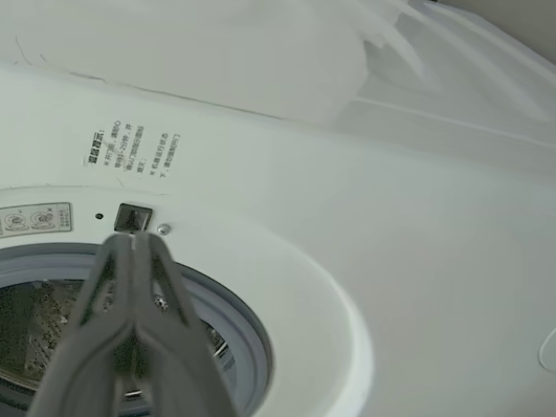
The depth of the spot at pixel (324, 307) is 42.5 cm.
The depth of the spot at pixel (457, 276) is 39.8 cm.
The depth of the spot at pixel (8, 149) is 25.5 cm.
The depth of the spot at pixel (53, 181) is 27.4 cm.
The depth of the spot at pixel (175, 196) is 30.1 cm.
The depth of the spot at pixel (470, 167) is 34.0 cm.
